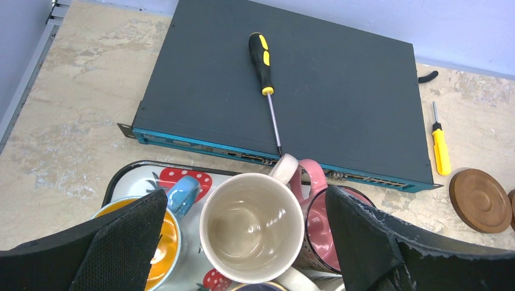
<question>To list the orange-inside cup at pixel (x=165, y=254) after the pink cup at pixel (x=317, y=257) when naming things across the image from one edge to the other, which edge, right or left, do you begin at?</question>
<answer>right</answer>
<question>In the camera's view, which way would the blue-handled cup at pixel (x=183, y=193) need to slide to line up with the pink cup at pixel (x=317, y=257): right or left?</question>
<answer>right</answer>
<question>If the blue-handled cup at pixel (x=183, y=193) were slid left in the camera's view with the gripper held still, would the two get closer?</question>
<answer>no</answer>
<question>In the camera's view, which direction should the gripper travel to get farther from the orange-inside cup at pixel (x=165, y=254), right or left?</question>
<answer>right</answer>
